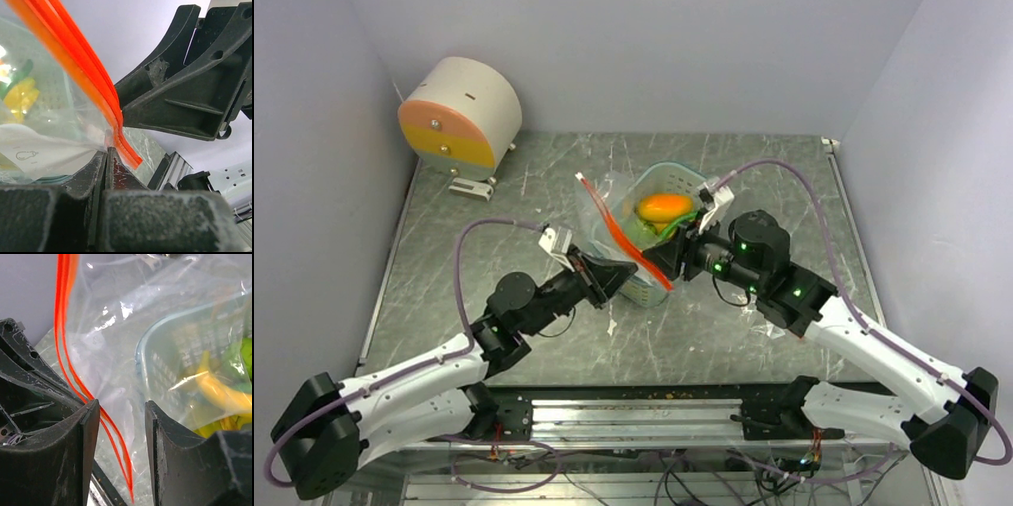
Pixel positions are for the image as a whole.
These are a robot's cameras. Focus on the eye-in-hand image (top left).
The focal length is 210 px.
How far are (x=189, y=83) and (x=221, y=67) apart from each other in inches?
1.13

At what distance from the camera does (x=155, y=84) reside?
0.630 feet

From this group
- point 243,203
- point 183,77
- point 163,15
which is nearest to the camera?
point 183,77

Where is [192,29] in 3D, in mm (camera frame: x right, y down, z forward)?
(61, -88, 189)

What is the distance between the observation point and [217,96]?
0.165m

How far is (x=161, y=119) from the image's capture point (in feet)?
0.516

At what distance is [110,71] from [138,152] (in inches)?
13.49

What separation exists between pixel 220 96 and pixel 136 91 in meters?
0.068

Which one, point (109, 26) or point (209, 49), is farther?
point (109, 26)

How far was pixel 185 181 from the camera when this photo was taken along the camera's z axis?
1.508 feet

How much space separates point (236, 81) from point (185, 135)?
2.12 inches

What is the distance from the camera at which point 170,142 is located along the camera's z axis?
0.784 meters

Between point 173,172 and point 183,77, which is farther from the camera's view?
point 173,172

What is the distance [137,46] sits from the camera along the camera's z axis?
0.715 meters

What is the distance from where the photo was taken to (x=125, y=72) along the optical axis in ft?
2.503

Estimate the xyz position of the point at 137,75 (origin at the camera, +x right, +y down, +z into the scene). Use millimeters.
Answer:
(10, -44, 181)

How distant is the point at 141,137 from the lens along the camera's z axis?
2.304ft

